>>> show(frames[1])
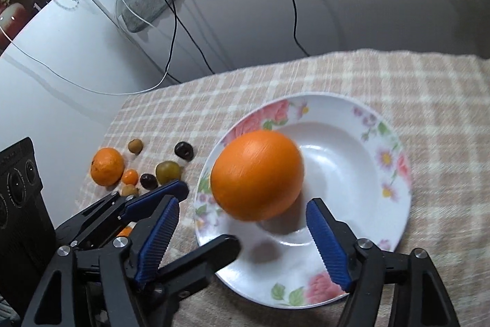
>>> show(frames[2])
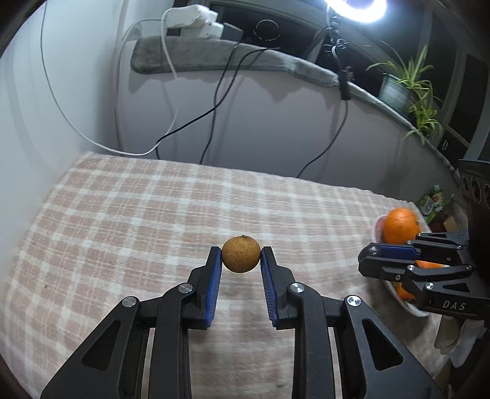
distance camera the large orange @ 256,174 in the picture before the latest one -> Approximately 12.9cm
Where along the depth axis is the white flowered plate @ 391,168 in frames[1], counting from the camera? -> Approximately 12.3cm
